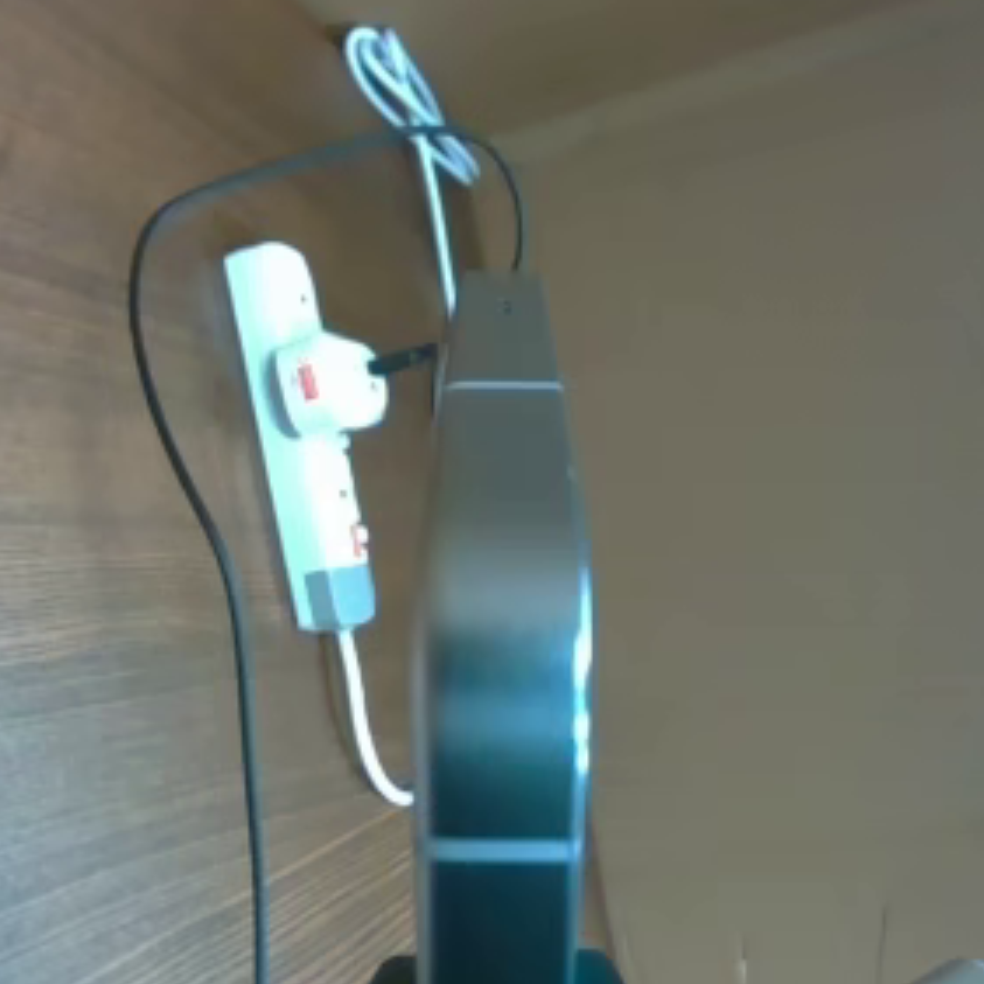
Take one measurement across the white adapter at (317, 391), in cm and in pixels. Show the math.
Physical span ≈ 20.1 cm
Opposite edges: (288, 245), (363, 619)
Apparent span = √((363 - 288)² + (619 - 245)²) = 381 px
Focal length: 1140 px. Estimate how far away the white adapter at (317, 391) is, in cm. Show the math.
Distance = focal length · physical span / apparent span = 1140 · 20.1 / 381 = 60.1 cm
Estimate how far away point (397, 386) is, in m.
0.768
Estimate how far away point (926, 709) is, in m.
0.911
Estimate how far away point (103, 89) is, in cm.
51.8
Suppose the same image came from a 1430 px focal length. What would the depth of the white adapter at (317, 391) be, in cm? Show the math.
Distance = focal length · physical span / apparent span = 1430 · 20.1 / 381 = 75.4 cm
